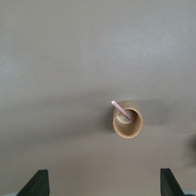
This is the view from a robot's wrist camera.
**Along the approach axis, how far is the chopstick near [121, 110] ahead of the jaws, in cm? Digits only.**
33.9

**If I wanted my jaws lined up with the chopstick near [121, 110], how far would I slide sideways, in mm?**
25 right

